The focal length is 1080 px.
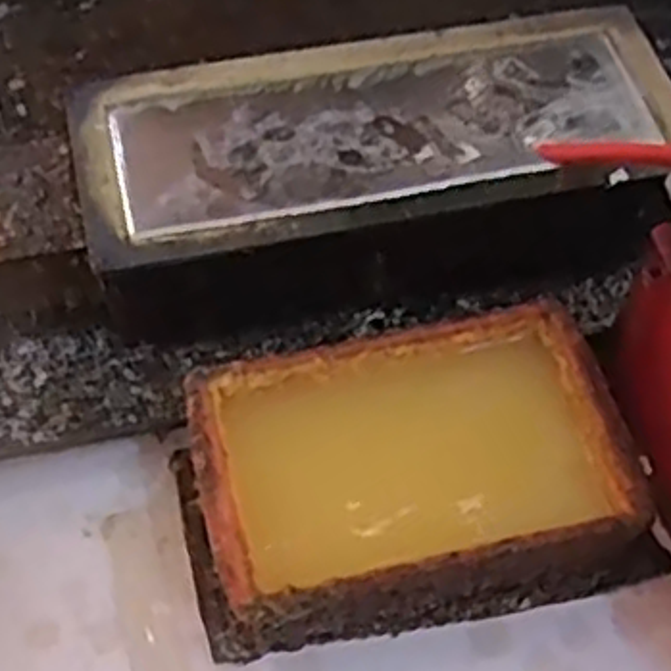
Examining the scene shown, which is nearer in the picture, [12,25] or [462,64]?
[462,64]

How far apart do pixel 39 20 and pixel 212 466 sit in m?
0.428

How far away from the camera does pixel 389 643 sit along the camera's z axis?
518 millimetres

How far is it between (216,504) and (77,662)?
4.30 inches

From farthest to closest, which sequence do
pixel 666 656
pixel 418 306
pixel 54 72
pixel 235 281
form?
pixel 54 72 → pixel 418 306 → pixel 235 281 → pixel 666 656

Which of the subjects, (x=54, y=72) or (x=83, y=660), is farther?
(x=54, y=72)

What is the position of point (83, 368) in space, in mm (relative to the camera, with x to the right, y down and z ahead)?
(-140, 19, 613)

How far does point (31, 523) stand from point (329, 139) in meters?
0.259

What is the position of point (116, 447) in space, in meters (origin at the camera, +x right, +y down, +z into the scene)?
(-0.117, 0.060, 0.582)

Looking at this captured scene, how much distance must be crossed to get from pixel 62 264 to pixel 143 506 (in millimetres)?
135

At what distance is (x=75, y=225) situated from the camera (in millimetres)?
582

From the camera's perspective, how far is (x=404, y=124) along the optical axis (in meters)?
0.612

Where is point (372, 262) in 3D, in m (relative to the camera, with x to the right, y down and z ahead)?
(0.020, -0.039, 0.592)

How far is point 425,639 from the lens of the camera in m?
0.518

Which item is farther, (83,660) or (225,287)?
(225,287)

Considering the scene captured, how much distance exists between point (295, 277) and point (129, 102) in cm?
13.9

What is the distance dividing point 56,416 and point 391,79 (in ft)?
0.880

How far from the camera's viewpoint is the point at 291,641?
1.678 feet

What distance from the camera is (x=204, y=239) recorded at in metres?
0.562

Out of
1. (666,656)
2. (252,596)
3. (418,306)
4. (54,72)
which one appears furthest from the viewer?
(54,72)

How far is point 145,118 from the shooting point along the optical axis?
2.013 ft

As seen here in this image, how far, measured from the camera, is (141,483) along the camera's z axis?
57.3 cm

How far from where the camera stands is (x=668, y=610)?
1.725 ft
